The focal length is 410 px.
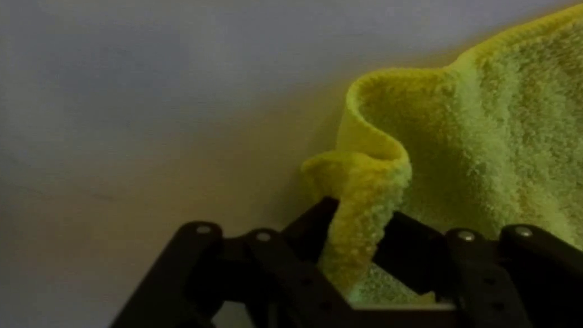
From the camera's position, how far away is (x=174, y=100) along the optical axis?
14.0 cm

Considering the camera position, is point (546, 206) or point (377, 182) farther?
point (546, 206)

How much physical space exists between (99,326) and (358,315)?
127mm

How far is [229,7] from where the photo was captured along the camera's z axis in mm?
133

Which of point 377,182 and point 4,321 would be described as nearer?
point 377,182

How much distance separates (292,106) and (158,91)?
47mm

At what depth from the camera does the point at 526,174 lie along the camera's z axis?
0.164 meters

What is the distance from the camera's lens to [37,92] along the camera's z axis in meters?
0.131

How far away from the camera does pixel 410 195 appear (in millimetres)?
160

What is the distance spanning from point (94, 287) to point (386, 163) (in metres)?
0.121

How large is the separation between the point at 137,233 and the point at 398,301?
0.104 metres

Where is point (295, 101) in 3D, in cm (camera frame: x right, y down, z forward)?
(0.1, -2.3, 14.9)

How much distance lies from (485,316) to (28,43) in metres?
0.147

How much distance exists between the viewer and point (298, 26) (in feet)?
0.458

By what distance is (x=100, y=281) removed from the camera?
158mm

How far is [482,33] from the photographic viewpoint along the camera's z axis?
15.3 cm

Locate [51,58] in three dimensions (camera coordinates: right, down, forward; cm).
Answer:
(-7.8, -3.4, 12.8)

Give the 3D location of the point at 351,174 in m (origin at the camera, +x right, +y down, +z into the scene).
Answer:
(0.020, 0.003, 0.136)

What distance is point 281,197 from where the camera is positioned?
0.526 ft

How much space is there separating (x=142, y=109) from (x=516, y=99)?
136mm

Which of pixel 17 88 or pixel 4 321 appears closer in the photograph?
pixel 17 88
